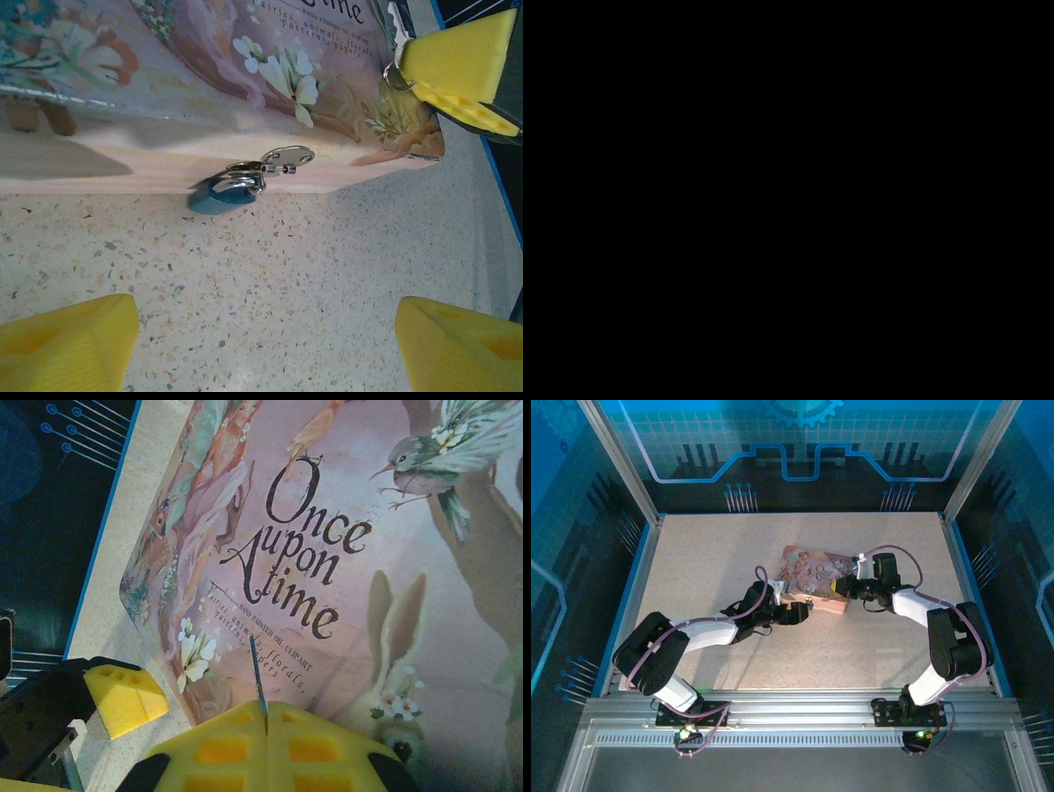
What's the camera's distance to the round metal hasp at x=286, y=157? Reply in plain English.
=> 11.2 centimeters.
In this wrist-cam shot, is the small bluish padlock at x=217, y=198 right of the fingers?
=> no
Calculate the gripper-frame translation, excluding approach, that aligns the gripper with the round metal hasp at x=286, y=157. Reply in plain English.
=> The offset is 0.7 centimeters to the right and 3.4 centimeters up.
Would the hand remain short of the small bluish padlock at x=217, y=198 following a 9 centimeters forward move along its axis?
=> no
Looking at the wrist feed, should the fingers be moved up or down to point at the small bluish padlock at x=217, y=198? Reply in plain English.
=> Needs to go up.
